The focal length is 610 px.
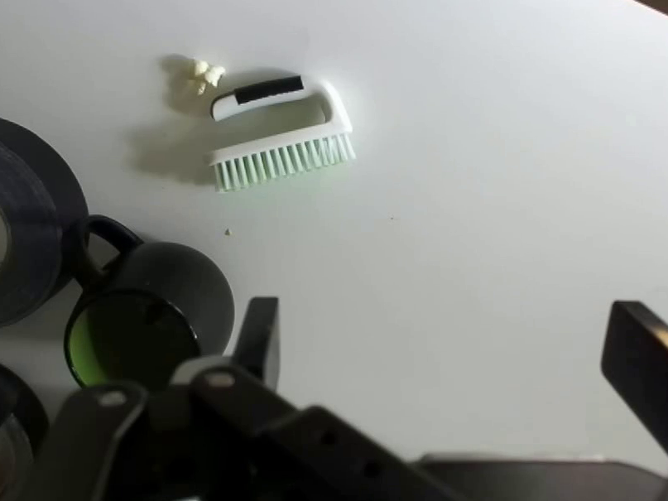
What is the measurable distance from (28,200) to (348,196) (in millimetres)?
225

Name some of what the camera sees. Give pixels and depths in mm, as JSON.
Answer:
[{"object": "brush", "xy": [284, 143], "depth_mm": 414}]

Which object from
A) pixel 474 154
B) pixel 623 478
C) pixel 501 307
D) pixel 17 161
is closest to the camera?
pixel 623 478

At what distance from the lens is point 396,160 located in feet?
1.474

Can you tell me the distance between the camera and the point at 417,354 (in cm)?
49.6

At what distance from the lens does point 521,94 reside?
0.434 m

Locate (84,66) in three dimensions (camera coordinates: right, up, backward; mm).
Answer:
(-178, 131, -432)

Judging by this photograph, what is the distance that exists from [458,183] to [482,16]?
0.116 metres

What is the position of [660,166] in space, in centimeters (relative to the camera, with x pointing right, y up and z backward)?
(23.8, 6.1, -44.8)

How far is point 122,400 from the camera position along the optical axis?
0.106 meters

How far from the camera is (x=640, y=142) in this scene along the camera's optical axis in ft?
1.454

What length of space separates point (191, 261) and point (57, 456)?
1.129ft

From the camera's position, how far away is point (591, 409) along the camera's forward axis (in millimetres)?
508

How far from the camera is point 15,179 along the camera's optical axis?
410mm

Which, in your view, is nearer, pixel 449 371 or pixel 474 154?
pixel 474 154

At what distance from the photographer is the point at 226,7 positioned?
419mm

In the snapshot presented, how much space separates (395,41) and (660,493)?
388 mm

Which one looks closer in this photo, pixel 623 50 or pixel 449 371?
pixel 623 50
